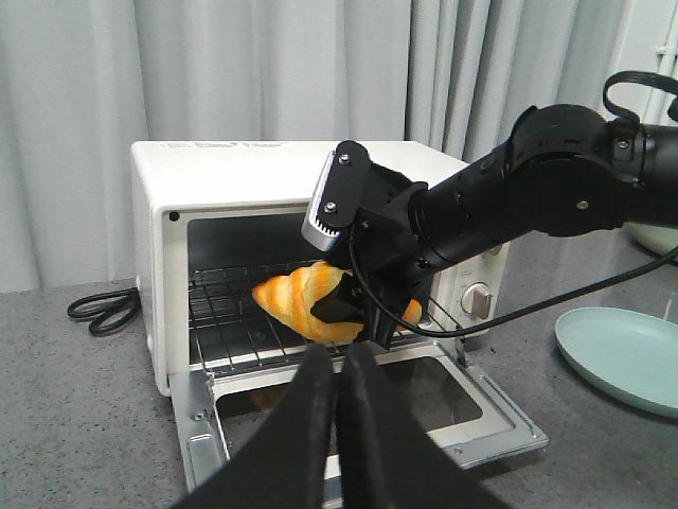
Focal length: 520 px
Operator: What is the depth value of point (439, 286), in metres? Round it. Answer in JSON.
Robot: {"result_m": 0.55}
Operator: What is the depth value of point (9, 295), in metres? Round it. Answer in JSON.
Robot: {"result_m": 0.63}
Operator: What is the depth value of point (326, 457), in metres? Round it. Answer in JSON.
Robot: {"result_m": 0.07}
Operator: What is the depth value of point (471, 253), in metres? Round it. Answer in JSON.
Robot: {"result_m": 0.36}
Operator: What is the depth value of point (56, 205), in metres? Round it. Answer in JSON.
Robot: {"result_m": 0.64}
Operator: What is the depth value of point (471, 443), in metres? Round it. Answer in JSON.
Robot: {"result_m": 0.42}
